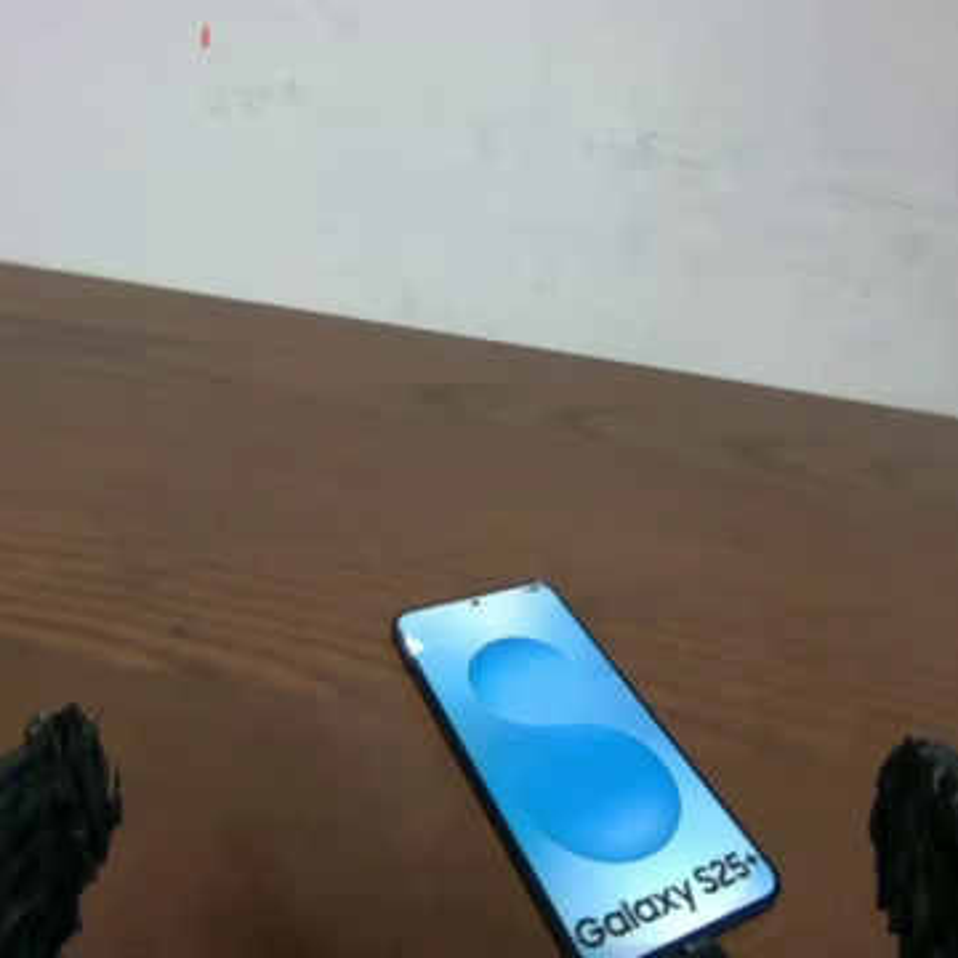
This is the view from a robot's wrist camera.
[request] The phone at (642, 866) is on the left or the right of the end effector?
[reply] right
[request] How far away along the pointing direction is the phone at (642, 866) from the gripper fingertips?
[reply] approx. 11.7 cm
